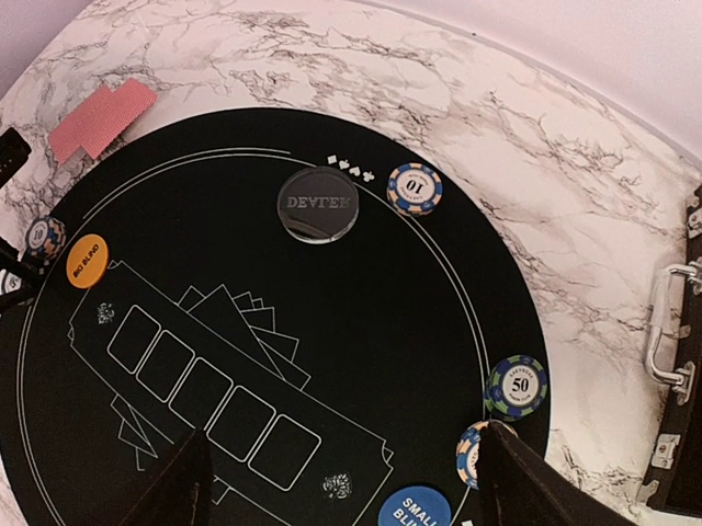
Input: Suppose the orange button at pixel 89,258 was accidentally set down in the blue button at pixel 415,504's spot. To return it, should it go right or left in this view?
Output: Left
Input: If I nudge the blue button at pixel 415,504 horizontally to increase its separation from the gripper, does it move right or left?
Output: Right
